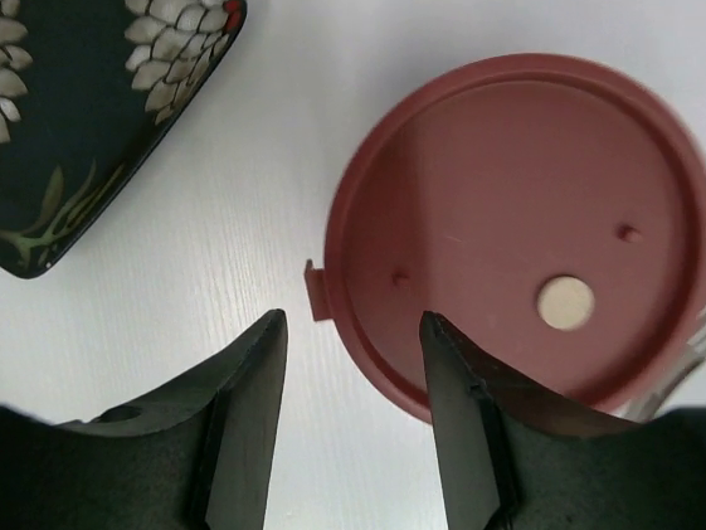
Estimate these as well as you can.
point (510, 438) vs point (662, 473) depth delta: 2.8 cm
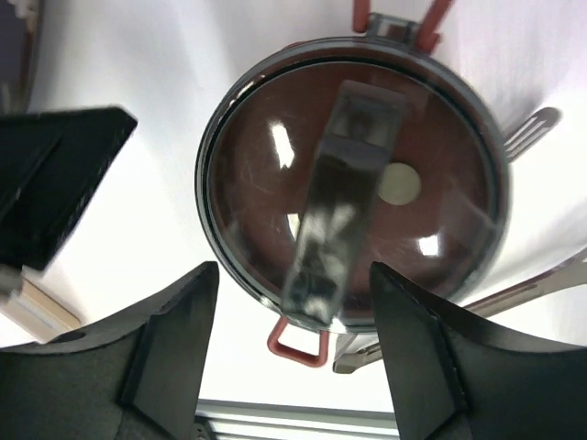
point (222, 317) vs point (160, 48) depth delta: 11.1 cm
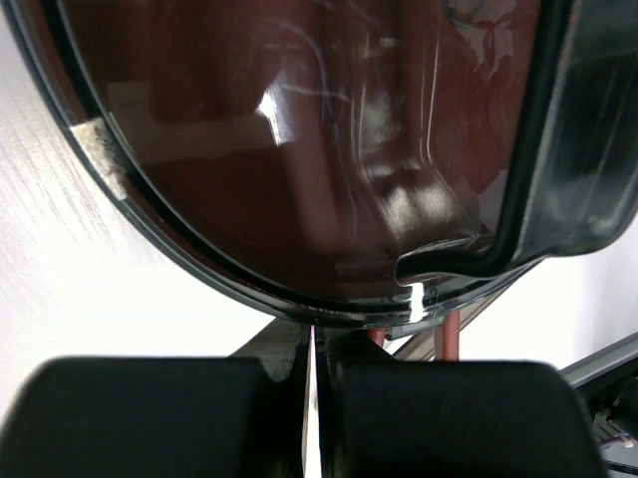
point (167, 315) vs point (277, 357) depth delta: 11.8 cm
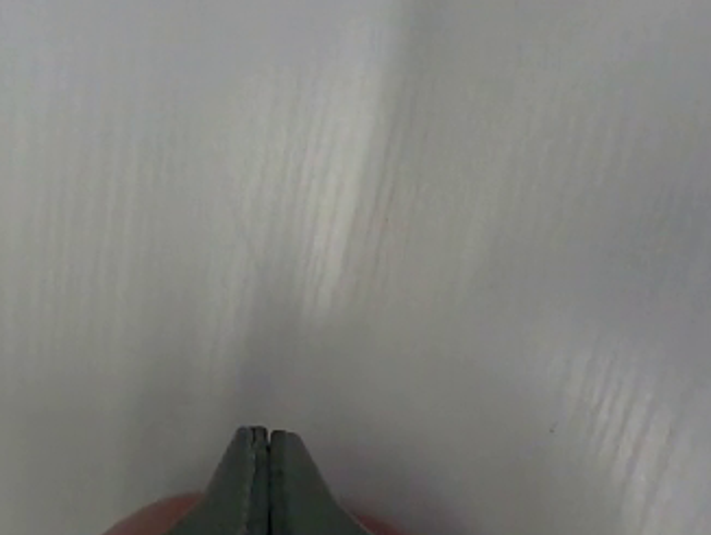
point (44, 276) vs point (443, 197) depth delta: 4.3 cm
